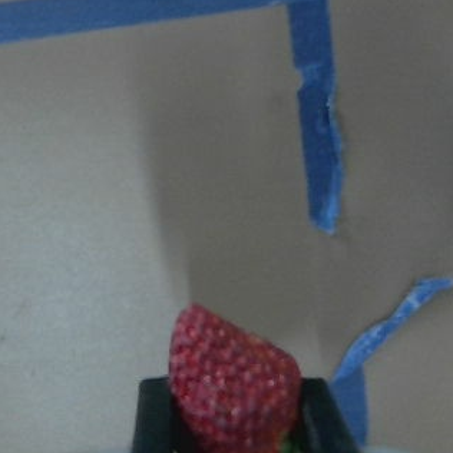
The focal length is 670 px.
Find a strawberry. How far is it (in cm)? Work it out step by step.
Position in the image: (235, 386)
Opposite edges: (172, 392), (298, 403)
Apparent size = sqrt((298 - 172)^2 + (403 - 392)^2) = 126 px
Physical size ≈ 2.7 cm
Depth = focal length * physical size / apparent size = 670 * 2.7 / 126 = 14.4 cm
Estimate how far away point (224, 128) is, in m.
0.167
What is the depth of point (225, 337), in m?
0.143
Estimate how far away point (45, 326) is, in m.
0.179
